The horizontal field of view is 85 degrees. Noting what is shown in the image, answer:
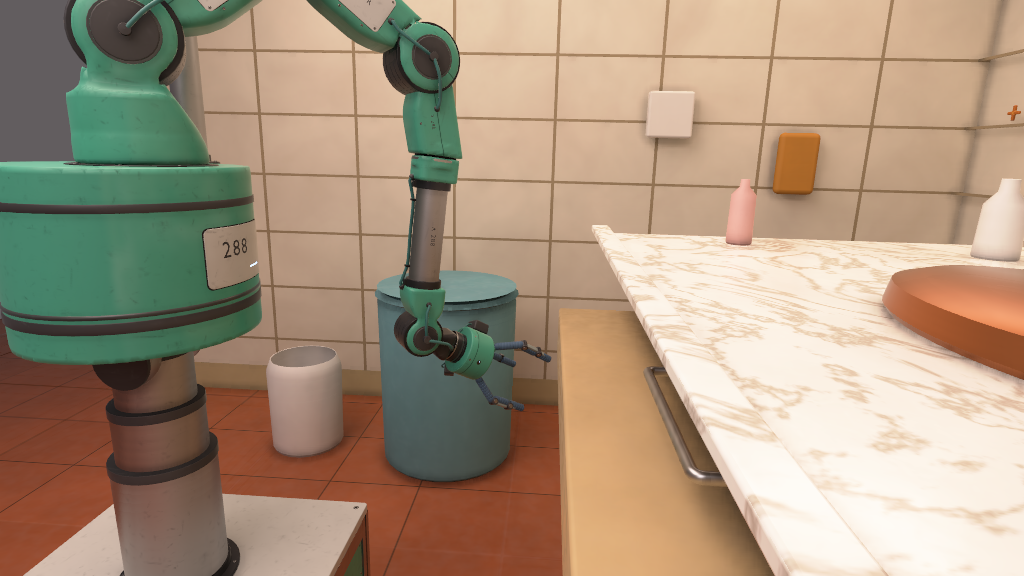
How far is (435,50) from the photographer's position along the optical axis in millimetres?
965

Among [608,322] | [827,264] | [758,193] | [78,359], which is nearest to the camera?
[78,359]

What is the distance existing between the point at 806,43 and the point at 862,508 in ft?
7.22

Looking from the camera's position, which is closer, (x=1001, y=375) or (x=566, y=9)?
(x=1001, y=375)

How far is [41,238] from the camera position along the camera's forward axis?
711mm

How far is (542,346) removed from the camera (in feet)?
7.98

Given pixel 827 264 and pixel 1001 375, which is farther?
pixel 827 264

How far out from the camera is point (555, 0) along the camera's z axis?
6.944ft

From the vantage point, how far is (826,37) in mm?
2082

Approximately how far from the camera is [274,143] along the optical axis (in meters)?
2.31

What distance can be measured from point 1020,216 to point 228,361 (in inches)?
110.53

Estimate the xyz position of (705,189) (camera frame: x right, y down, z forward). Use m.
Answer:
(0.768, -0.391, 2.235)

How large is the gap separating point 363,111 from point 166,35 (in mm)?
1527

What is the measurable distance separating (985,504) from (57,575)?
4.414 feet

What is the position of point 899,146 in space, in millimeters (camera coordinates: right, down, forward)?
(1480, -540, 2149)

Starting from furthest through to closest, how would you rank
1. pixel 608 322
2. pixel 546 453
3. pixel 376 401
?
pixel 376 401 → pixel 546 453 → pixel 608 322

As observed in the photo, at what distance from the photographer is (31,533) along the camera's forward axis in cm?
158.7

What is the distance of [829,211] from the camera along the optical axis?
7.288 feet

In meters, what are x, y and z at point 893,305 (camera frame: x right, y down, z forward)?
(0.549, 0.025, 0.810)

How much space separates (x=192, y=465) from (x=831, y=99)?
2337mm

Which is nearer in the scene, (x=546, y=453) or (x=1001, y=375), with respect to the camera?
(x=1001, y=375)

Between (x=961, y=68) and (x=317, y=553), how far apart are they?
2616 mm

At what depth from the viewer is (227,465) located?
1952 mm
